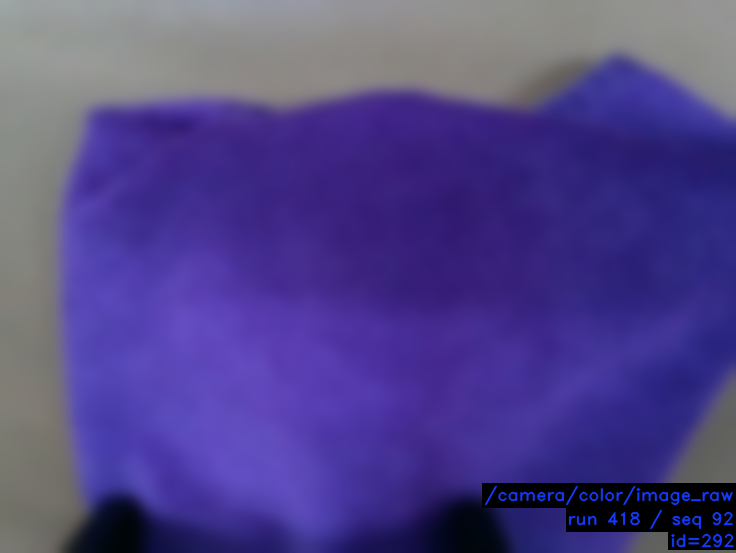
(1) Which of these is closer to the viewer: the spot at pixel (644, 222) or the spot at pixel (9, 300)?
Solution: the spot at pixel (644, 222)
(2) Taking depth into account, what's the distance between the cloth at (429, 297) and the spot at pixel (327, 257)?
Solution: 2.0 centimetres
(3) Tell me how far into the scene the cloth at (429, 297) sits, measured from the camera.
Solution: 12.2 centimetres
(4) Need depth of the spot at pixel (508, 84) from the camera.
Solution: 13.1 centimetres
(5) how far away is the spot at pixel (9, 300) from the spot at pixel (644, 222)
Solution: 13.1 centimetres
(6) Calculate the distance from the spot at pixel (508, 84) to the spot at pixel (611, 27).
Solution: 2.1 centimetres
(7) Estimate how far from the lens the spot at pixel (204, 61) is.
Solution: 13.0 centimetres
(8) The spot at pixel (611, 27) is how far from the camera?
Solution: 12.7 centimetres
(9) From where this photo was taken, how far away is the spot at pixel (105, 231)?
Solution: 11.8 centimetres
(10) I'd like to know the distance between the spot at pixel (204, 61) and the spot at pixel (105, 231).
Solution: 3.9 centimetres
